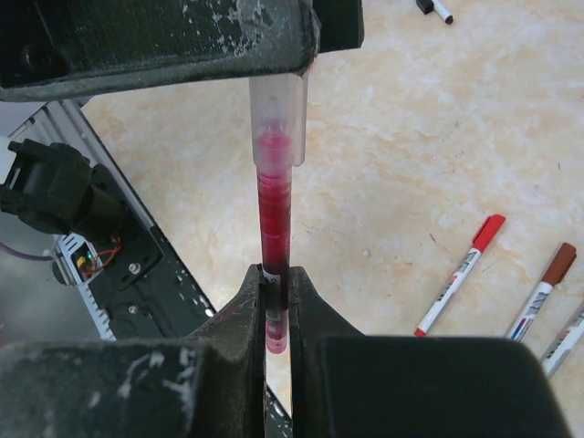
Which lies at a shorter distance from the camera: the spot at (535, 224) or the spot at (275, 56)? spot at (275, 56)
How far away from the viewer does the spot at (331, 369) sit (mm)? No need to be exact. 34
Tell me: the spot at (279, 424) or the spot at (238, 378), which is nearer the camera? spot at (238, 378)
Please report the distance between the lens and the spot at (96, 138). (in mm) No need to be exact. 557
